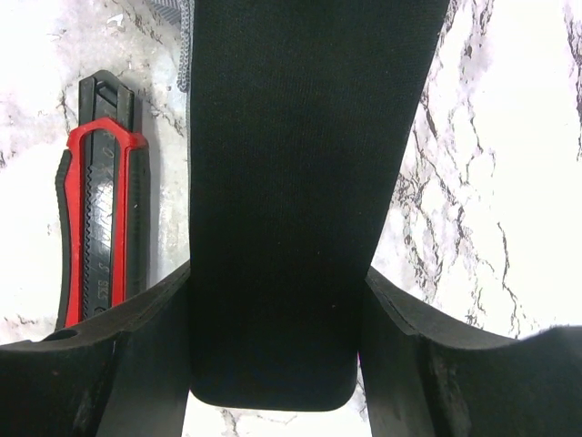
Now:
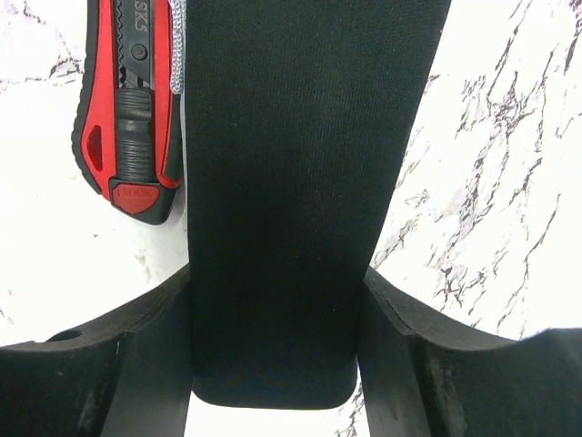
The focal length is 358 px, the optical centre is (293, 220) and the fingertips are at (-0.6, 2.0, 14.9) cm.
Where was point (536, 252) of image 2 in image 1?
[510, 276]
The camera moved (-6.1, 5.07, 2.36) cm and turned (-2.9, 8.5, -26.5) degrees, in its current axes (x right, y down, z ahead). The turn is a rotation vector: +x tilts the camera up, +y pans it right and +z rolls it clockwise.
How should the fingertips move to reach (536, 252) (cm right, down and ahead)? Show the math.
Same point in image 1: (510, 276)
Lens distortion: small
With the camera's turn undone = (510, 276) rotated by (2.9, -8.5, 26.5) degrees = (404, 327)
Shift in x = 404 - 536 = -132 px
Pixels from centre = 404 - 293 = 111 px
Depth = (focal length × move right - pixels from centre × move ahead) / shift = (358 × (-6.1) - 111 × 2.36) / (-132) = (-2183.8 - 261.96) / (-132) = -2445.76 / (-132) = 18.5 cm
Right of the camera ≈ 12.8 cm
Down from the camera ≈ 1.7 cm
From the fingertips = (right, down, depth) - fingertips = (12.8, 1.7, 18.5) - (-0.6, 2.0, 14.9) = (13.4, -0.3, 3.6) cm
Between the fingers? no
